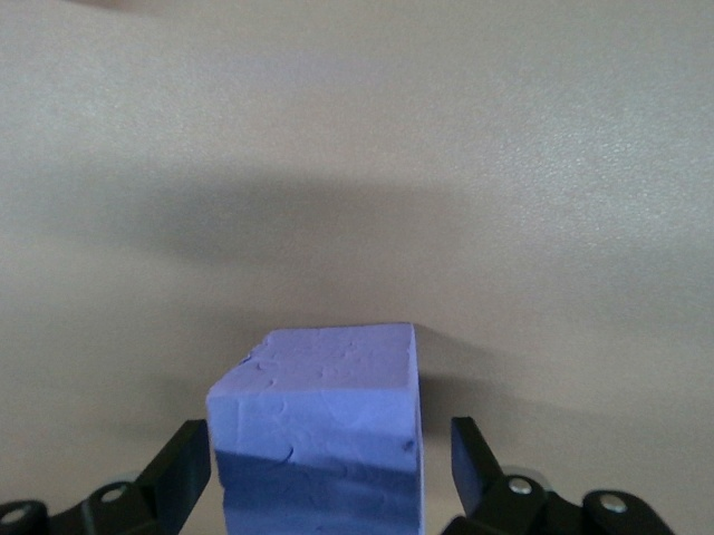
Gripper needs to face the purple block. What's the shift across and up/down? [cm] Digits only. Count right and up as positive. -0.2, 2.3
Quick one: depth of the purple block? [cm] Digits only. 11.9
